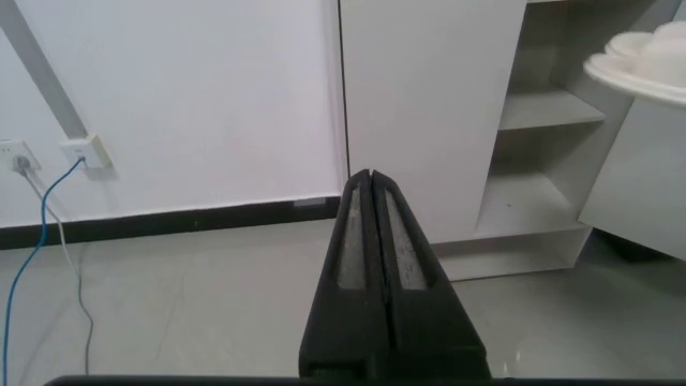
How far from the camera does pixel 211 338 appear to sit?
2.492 feet

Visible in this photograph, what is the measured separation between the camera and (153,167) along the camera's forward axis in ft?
2.89

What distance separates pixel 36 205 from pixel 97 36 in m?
0.50

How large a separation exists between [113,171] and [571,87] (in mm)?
1089

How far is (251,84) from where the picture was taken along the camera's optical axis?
0.79 metres

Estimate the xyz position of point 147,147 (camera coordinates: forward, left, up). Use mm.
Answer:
(848, 470, 121)

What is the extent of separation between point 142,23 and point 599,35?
2.942 feet

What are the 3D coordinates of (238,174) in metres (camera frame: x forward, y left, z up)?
(0.910, 0.264, 0.059)

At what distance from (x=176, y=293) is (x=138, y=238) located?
0.797 feet

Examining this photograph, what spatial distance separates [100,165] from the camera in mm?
838

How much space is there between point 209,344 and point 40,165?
0.61m

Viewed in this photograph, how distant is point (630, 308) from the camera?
2.544ft

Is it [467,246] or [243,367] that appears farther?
[467,246]

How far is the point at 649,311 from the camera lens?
76.9 centimetres

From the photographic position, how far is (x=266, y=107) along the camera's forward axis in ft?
2.68

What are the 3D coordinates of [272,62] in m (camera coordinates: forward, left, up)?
(0.766, 0.148, 0.295)

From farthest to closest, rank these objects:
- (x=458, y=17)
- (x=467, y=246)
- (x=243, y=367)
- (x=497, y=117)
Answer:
(x=467, y=246) → (x=243, y=367) → (x=497, y=117) → (x=458, y=17)

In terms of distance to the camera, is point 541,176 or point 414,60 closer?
point 414,60

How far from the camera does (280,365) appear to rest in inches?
27.92

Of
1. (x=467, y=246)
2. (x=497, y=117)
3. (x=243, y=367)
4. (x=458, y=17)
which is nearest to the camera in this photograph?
(x=458, y=17)

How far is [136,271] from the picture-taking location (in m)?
0.90

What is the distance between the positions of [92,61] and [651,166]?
1.12 m

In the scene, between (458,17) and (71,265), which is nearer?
(458,17)
